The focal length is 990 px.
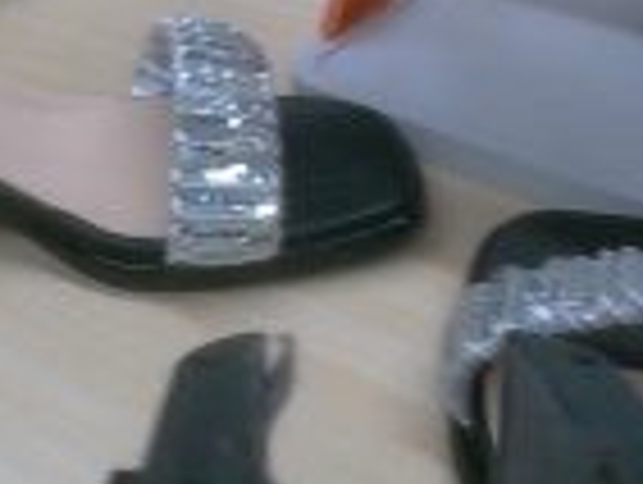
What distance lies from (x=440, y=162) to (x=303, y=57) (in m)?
0.07

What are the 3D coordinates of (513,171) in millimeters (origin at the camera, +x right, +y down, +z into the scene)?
(59, -21, 311)

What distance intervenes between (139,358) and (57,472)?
0.135 feet

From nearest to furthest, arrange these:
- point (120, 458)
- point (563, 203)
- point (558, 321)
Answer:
point (558, 321) → point (120, 458) → point (563, 203)

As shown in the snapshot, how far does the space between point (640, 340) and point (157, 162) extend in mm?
148

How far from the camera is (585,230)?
0.26 meters

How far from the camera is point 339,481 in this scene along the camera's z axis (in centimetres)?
22.6

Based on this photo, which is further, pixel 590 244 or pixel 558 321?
pixel 590 244

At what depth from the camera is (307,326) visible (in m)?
0.27

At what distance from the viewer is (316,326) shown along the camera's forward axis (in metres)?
0.27

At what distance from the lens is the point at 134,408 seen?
9.66 inches

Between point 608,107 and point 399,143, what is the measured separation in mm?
76

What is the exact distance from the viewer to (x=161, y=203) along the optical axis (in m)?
0.28

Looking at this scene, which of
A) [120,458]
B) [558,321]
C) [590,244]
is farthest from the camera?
[590,244]

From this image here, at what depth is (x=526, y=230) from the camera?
0.27m

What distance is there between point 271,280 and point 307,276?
0.034 feet

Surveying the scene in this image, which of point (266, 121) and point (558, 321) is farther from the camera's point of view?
point (266, 121)

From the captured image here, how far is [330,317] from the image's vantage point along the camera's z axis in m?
0.27

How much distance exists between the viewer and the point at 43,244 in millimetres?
287

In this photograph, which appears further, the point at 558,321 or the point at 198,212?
the point at 198,212

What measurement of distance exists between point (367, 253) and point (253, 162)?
46mm

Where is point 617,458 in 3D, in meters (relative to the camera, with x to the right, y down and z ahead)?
(0.024, 0.017, 0.078)

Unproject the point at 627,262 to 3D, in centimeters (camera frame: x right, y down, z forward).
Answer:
(6.6, 0.5, 21.7)
